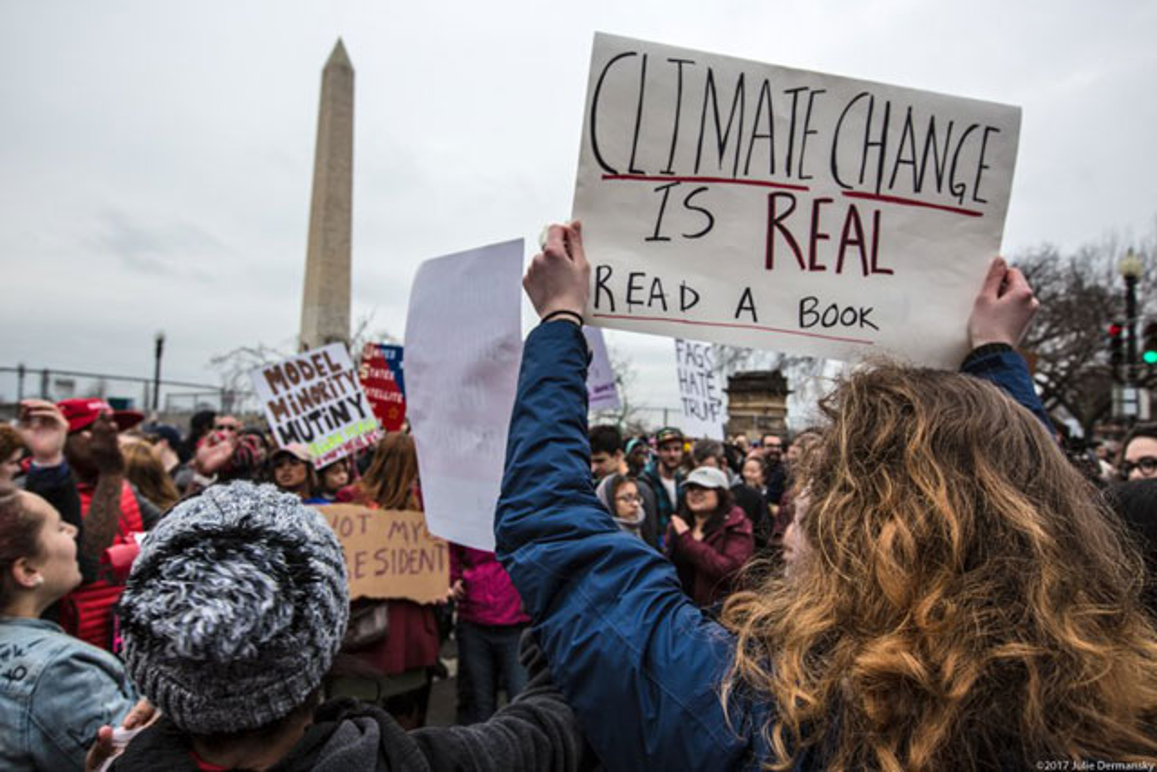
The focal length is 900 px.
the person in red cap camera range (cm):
319
